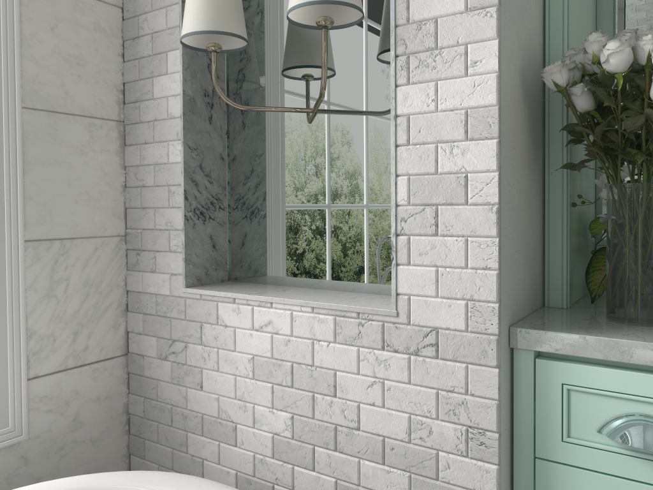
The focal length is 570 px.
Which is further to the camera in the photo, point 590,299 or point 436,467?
point 590,299

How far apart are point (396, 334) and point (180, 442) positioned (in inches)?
33.0

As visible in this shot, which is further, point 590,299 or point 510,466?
point 590,299

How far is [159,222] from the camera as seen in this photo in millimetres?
1734

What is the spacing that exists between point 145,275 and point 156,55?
68 cm

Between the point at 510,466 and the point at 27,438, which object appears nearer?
the point at 510,466

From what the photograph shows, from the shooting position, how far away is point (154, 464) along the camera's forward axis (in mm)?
1780

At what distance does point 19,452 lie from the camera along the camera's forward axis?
1.55 meters

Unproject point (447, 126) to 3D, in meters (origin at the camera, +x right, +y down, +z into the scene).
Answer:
(0.26, -0.20, 1.20)

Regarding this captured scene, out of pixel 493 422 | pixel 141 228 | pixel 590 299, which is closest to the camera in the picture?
pixel 493 422

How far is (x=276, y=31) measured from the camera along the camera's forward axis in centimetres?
169

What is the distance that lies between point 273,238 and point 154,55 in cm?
67

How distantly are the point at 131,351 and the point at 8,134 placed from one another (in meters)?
0.76

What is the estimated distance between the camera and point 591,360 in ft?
3.81

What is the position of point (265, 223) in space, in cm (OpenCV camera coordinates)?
(-19, 1, 173)

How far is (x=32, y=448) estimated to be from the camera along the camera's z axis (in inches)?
62.2

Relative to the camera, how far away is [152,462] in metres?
1.79

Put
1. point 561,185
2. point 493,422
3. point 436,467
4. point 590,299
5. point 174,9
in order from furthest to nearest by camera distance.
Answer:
1. point 174,9
2. point 590,299
3. point 561,185
4. point 436,467
5. point 493,422

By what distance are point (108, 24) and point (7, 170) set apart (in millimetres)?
570

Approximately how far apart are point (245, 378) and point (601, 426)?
879mm

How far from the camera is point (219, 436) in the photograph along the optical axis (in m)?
1.61

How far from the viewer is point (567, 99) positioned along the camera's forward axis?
1225 millimetres

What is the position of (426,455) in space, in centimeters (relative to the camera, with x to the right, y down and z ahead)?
(22, 52, 125)
